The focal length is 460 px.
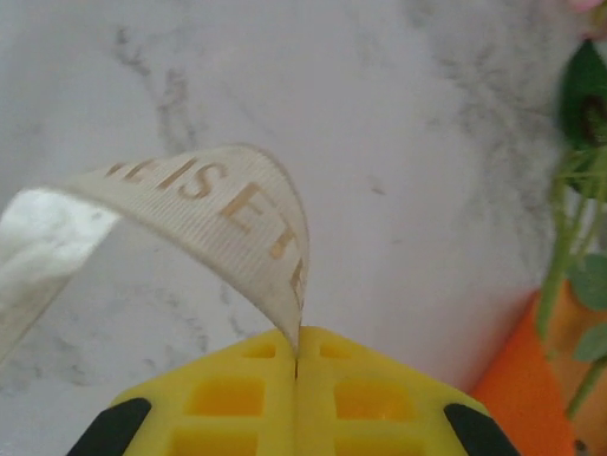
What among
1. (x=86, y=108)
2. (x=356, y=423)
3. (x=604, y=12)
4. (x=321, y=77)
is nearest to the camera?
(x=356, y=423)

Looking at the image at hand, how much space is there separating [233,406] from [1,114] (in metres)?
0.114

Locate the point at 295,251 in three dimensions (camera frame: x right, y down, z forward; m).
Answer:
(-0.001, 0.004, 0.088)

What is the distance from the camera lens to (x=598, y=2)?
0.193 meters

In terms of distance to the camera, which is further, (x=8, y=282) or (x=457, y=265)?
(x=457, y=265)

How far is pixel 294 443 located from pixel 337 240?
13.3cm

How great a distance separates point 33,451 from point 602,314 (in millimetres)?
285

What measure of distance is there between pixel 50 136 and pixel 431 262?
16.0cm

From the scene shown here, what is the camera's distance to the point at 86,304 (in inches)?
6.10

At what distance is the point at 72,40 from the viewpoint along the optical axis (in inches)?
5.25

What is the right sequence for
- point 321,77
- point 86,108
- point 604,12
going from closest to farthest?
1. point 86,108
2. point 321,77
3. point 604,12

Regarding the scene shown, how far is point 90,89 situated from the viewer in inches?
5.45

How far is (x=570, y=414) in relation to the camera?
275mm

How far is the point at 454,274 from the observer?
21.9 centimetres

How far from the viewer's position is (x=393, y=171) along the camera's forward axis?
191 millimetres

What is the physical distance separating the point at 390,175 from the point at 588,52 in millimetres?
115

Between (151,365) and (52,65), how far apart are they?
0.107 meters

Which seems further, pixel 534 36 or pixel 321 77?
pixel 534 36

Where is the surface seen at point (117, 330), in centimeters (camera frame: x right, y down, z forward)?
(-6.5, 3.6, 16.1)

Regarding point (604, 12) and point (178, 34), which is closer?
point (178, 34)

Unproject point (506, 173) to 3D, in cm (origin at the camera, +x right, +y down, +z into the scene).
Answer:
(9.5, -2.6, 21.6)

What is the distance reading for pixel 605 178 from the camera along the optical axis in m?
0.205

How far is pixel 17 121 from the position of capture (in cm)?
13.3
